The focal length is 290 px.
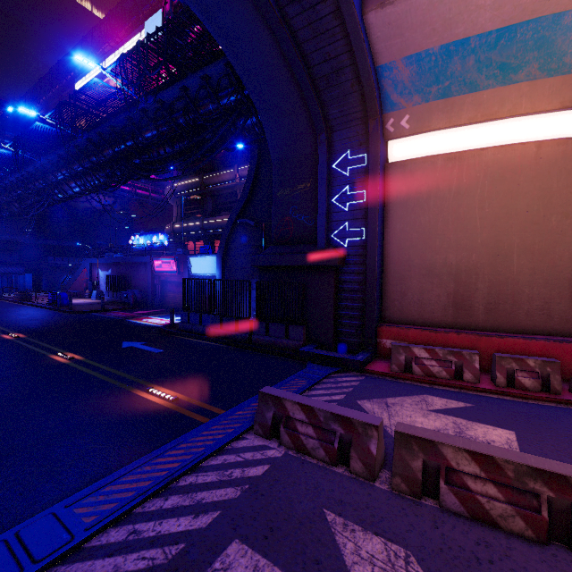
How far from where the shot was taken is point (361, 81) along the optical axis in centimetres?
975

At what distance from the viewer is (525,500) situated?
369cm

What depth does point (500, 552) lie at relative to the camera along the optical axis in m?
3.43

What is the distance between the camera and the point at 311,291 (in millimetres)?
12070

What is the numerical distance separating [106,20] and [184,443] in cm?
7098

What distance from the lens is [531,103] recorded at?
8.95 meters

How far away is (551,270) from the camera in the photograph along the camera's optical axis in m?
9.26

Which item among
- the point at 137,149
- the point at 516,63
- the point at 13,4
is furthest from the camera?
the point at 13,4

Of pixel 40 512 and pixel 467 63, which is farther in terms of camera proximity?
pixel 467 63

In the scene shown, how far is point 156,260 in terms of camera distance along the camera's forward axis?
25984mm

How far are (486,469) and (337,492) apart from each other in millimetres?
2110

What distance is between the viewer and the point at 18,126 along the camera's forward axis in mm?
30781

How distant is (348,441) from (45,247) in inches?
2186

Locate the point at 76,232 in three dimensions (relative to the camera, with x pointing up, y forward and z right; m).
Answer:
(8.54, 45.91, -33.64)

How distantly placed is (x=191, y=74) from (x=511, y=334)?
16.9 m

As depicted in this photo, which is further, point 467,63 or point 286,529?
point 467,63

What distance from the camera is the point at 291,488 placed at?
14.5 feet

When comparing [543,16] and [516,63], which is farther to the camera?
[516,63]

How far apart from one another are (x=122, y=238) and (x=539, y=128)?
56674 mm

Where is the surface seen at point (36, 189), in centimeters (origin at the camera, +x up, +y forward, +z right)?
(959, 2830, -2472)

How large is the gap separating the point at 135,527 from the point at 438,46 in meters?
13.5

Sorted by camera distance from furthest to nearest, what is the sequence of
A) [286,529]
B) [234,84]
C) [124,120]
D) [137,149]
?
[137,149] → [124,120] → [234,84] → [286,529]

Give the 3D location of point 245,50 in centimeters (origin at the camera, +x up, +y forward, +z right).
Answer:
(863, 1048, -149)
